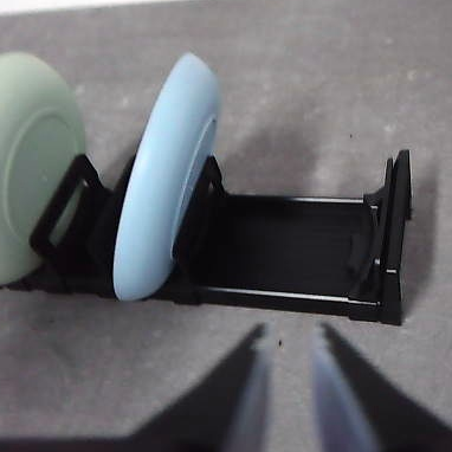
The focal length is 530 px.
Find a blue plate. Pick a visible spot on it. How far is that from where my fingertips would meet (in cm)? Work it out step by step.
Where the fingertips would meet: at (292, 336), depth: about 13.4 cm
Blue plate: at (167, 178), depth: about 33.9 cm
Forward = object depth - fingertip depth = 33.9 - 13.4 = 20.5 cm
Right of the fingertips: about -8.0 cm
Down from the fingertips: about -6.1 cm
Total distance = sqrt(forward^2 + right^2 + down^2) = sqrt(20.5^2 + (-8.0)^2 + (-6.1)^2) = 22.8 cm
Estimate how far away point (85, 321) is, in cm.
48.0
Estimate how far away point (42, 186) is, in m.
0.453
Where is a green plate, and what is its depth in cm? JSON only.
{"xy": [6, 165], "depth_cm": 39.4}
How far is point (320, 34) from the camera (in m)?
0.672
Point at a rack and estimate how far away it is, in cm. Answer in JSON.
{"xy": [284, 249], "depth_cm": 48.0}
